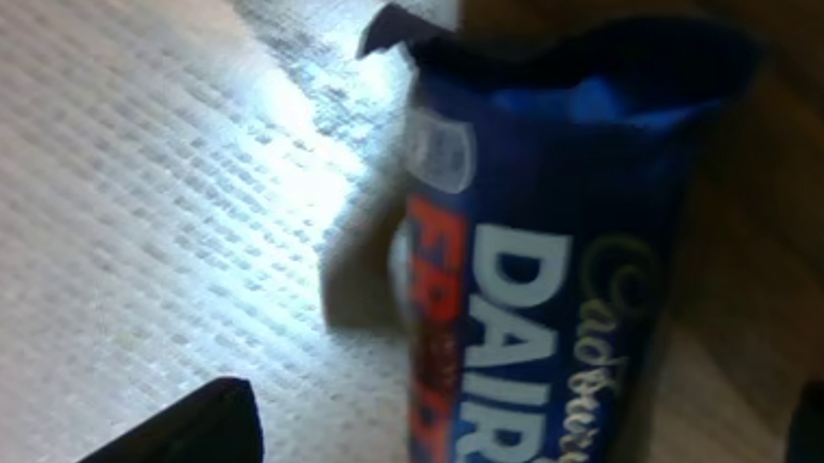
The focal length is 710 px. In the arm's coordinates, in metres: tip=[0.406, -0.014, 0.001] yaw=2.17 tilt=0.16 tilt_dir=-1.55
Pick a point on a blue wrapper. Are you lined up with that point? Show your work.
Blue wrapper: pixel (551, 138)
Going straight down, the gripper lands at: (509, 416)
Error right in the image ~ 0.005 m
Error up in the image ~ 0.043 m
Image right, in the arm's axes = (cos(yaw), sin(yaw)) = (cos(2.17), sin(2.17)) = (-0.564, 0.826)
Image up, in the arm's axes = (-sin(yaw), cos(yaw)) = (-0.826, -0.564)
Move = error right * image right + error up * image up = 0.005 * (-0.564, 0.826) + 0.043 * (-0.826, -0.564) = (-0.038, -0.020) m
Goal = tip + move = (0.406, -0.014) + (-0.038, -0.020) = (0.368, -0.034) m
Distance to move = sqrt((-0.038)**2 + (-0.020)**2) = 0.043 m
Lined up (within 0.02 m)? 0.043 >= 0.02, so no
